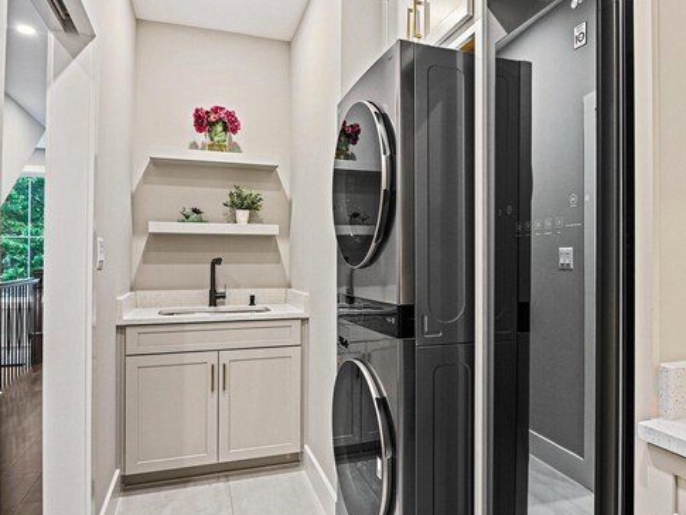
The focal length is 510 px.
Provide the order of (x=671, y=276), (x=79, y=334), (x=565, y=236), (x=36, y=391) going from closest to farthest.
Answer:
(x=671, y=276)
(x=565, y=236)
(x=79, y=334)
(x=36, y=391)

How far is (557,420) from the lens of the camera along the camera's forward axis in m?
1.14

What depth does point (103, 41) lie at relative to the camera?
7.30ft

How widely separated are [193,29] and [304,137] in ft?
3.83

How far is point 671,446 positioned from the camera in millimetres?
853

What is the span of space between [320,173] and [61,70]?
1191 mm

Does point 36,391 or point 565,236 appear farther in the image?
point 36,391

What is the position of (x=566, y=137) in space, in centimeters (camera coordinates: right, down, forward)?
(51, -27, 113)

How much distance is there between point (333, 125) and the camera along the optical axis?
247cm

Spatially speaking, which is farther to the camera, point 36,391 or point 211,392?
point 36,391

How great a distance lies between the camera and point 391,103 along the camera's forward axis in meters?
1.55

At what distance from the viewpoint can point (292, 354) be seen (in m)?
3.06

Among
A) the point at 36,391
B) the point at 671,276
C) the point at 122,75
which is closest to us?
the point at 671,276

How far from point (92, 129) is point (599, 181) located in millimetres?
1731

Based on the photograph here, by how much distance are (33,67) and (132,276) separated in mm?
1697

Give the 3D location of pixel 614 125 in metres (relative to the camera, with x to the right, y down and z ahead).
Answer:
(0.56, -0.27, 1.02)

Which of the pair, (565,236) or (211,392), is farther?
(211,392)

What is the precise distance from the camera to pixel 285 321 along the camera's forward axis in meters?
3.04

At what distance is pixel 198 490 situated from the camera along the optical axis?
2800mm

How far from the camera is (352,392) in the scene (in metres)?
1.84

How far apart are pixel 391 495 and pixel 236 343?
1.66 meters

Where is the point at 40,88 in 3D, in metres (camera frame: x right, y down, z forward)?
(-2.41, -1.35, 4.33)

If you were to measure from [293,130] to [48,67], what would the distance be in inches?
69.6
